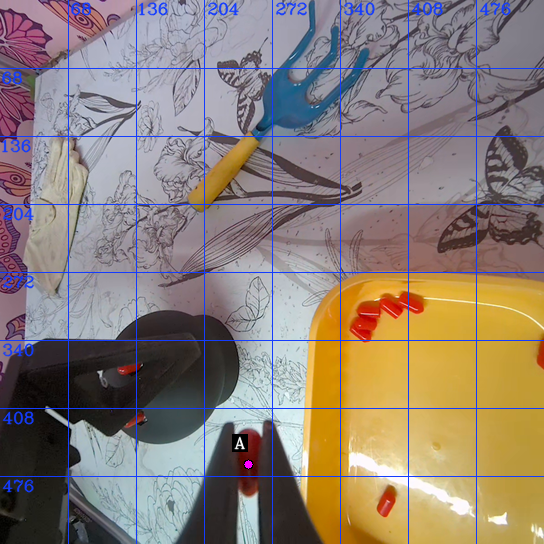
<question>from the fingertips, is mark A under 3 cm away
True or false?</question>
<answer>true</answer>
